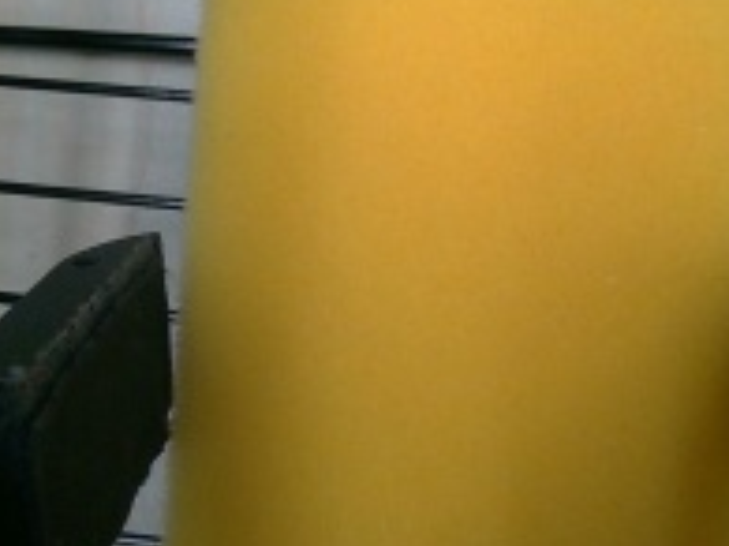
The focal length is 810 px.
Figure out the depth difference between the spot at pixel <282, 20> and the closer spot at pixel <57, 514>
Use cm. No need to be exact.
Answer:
2 centimetres
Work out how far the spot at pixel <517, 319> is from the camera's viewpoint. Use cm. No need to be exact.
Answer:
9 centimetres
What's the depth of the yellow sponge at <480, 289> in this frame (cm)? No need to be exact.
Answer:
9 centimetres
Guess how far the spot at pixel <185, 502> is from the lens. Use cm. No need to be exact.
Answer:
8 centimetres
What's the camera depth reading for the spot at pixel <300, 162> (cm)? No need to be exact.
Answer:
9 centimetres
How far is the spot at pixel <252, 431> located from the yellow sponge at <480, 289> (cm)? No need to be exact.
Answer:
3 centimetres
